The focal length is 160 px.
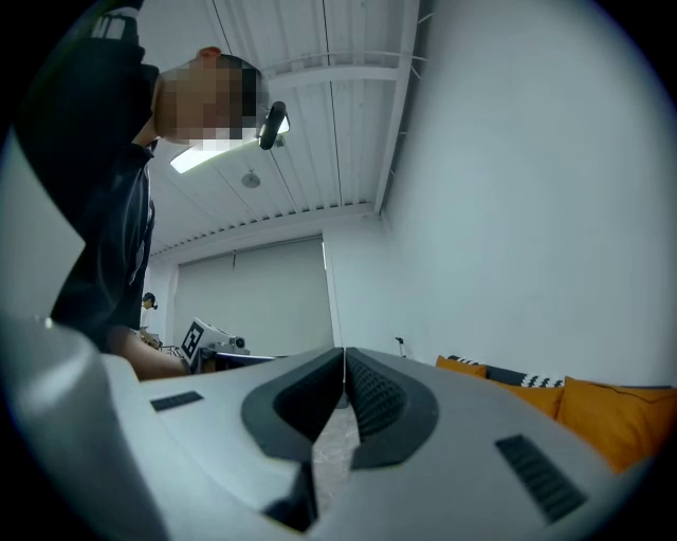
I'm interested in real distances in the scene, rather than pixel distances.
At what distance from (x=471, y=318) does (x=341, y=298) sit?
4.859ft

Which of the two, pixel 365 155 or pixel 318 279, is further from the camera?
pixel 318 279

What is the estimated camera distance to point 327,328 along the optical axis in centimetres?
214.6

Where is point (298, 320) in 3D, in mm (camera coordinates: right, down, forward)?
(-630, 725, 2180)

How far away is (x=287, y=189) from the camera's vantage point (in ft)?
6.32

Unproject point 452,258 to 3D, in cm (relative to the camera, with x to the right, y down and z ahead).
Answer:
(79.0, -8.4, 102.8)

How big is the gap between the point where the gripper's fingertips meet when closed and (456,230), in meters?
1.18

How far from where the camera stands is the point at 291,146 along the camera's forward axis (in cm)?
136.2

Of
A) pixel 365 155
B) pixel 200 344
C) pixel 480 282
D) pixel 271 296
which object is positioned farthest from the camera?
pixel 271 296

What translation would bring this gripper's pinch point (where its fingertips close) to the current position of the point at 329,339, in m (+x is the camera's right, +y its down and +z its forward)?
(-0.180, 0.912, 1.993)

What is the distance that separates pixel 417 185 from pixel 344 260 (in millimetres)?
1311

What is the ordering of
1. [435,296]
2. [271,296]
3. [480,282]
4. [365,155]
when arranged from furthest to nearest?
[271,296]
[365,155]
[435,296]
[480,282]

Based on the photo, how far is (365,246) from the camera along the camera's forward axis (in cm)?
227.5

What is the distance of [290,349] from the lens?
206.5 cm

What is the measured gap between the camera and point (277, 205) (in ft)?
7.10

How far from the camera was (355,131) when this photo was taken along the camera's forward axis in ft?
4.29

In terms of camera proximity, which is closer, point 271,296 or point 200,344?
point 200,344

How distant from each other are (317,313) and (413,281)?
133.6 centimetres

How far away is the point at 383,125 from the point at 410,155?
409 millimetres

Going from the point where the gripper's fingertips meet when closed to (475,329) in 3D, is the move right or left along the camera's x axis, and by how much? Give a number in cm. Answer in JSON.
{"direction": "right", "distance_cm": 86.1}

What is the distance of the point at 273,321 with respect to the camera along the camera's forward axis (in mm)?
2181

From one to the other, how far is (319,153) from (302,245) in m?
1.40

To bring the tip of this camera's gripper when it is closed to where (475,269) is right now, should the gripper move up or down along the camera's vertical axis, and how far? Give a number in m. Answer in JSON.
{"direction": "up", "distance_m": 0.053}

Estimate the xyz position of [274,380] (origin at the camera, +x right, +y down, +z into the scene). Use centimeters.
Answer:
(-3.1, 5.0, 6.1)

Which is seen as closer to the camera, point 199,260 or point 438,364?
point 438,364

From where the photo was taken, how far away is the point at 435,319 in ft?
4.38

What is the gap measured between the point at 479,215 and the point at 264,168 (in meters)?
2.04
